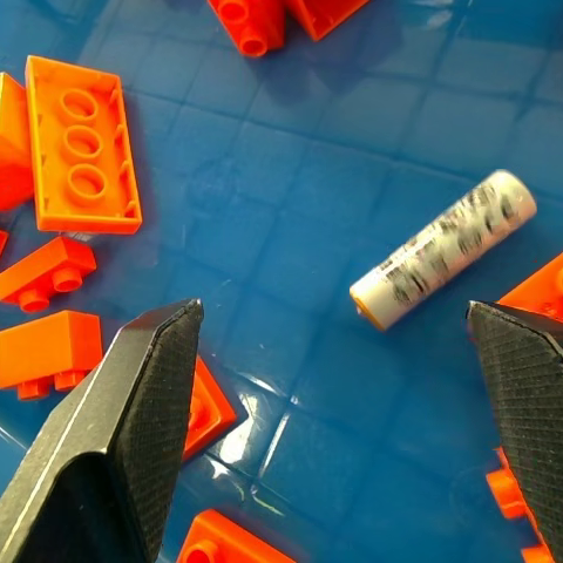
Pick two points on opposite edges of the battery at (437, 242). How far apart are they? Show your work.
Real span ≈ 1.5 cm
Endpoints: (425, 226), (459, 271)
Apparent span = √((459 − 425)² + (271 − 226)²) = 56 px
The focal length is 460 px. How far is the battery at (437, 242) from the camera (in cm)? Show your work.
Distance from the camera = focal length × real span / apparent span = 460 × 1.5 / 56 = 12.3 cm
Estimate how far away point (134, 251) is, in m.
0.17
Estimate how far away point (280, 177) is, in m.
0.15
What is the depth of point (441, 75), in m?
0.14
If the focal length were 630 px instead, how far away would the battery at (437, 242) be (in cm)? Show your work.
Distance from the camera = focal length × real span / apparent span = 630 × 1.5 / 56 = 16.9 cm
